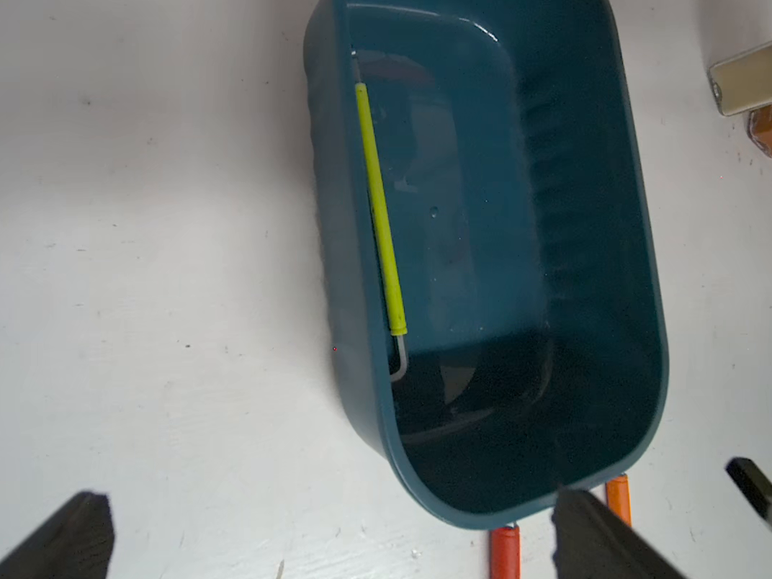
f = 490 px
1. I need to point straight at the teal storage box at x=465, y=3. How much left/right, how much up/down in mm?
75 millimetres right and 74 millimetres up
2. How far ahead, along the approach direction, is the teal storage box from the gripper fingers in mm?
about 242 millimetres
